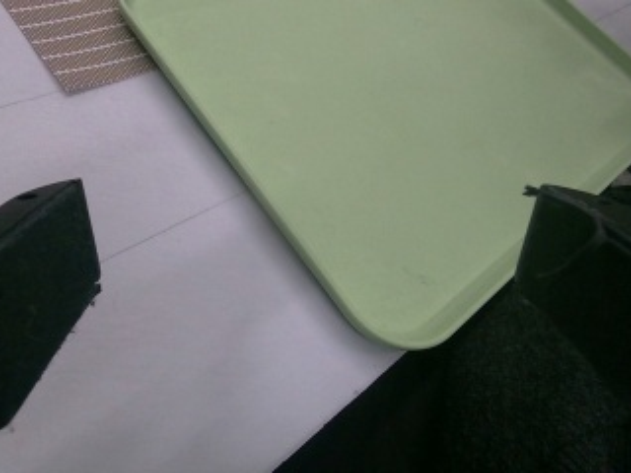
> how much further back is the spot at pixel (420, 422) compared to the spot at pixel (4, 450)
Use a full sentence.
The depth gap between the spot at pixel (4, 450) and the farther spot at pixel (420, 422) is 109 millimetres.
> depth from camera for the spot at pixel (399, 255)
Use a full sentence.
The camera is separated from the spot at pixel (399, 255) by 221 millimetres.
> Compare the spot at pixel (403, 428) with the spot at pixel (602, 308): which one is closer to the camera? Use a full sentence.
Of the two, the spot at pixel (403, 428) and the spot at pixel (602, 308), the one nearest the camera is the spot at pixel (602, 308).
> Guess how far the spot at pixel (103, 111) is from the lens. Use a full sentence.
The range from the camera to the spot at pixel (103, 111) is 202 millimetres.
